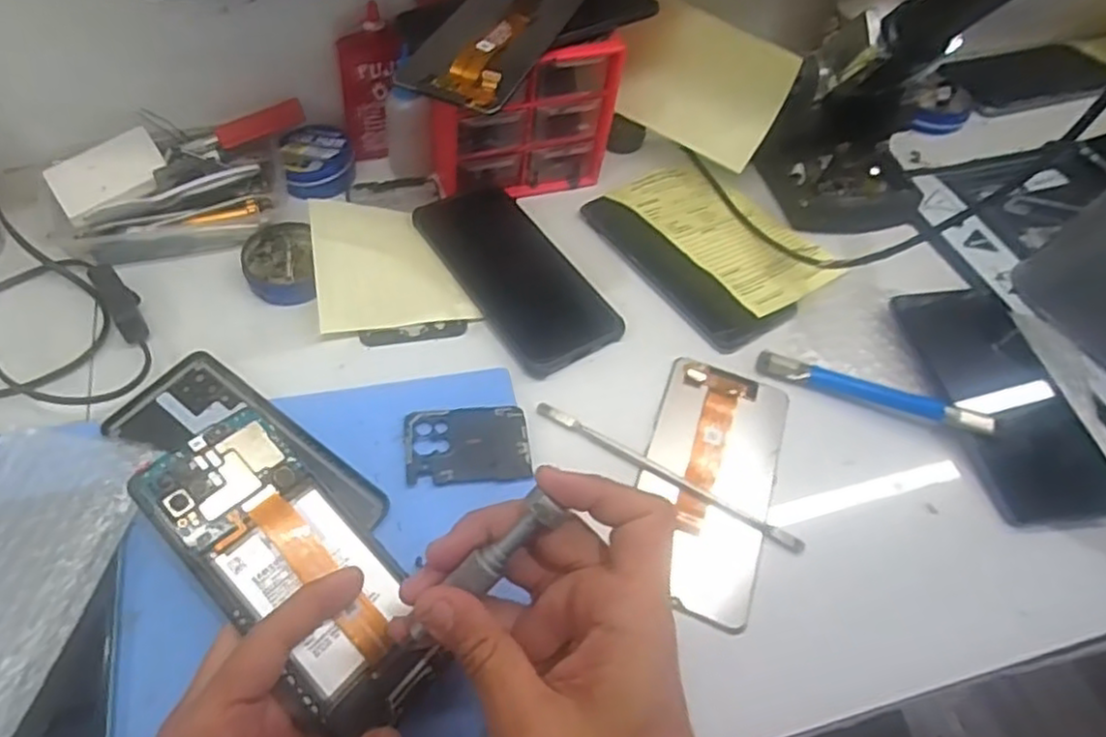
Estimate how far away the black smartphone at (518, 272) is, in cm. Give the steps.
Opposite edges: (451, 196), (582, 358)
True size parallel to the image plane ~ 14.7 cm
Size in the image = sqrt((582 - 451)**2 + (358 - 196)**2) = 208 px
Focal length ~ 690 px
Depth = focal length * true size / size in the image = 690 * 14.7 / 208 = 48.8 cm
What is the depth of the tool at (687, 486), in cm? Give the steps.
Opposite edges: (536, 406), (803, 550)
True size parallel to the image plane ~ 17.5 cm
Size in the image = sqrt((803 - 536)**2 + (550 - 406)**2) = 303 px
Depth = focal length * true size / size in the image = 690 * 17.5 / 303 = 39.9 cm
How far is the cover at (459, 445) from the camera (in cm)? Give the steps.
Opposite edges: (404, 450), (529, 442)
True size parallel to the image plane ~ 7.3 cm
Size in the image = sqrt((529 - 404)**2 + (450 - 442)**2) = 125 px
Depth = focal length * true size / size in the image = 690 * 7.3 / 125 = 40.3 cm
